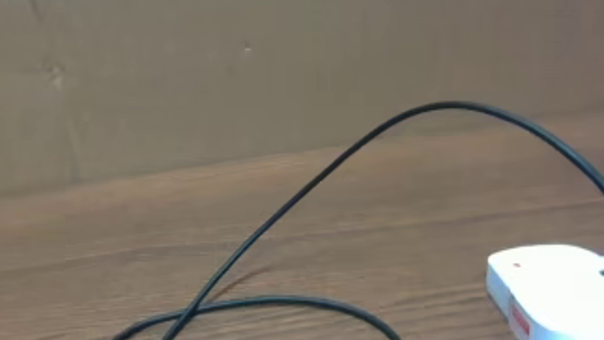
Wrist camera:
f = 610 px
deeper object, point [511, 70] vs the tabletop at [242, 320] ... point [511, 70]
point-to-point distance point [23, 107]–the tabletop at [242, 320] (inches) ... 13.6
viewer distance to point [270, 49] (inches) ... 23.4
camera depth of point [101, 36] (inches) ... 22.3
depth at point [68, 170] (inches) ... 24.3
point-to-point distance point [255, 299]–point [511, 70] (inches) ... 14.4
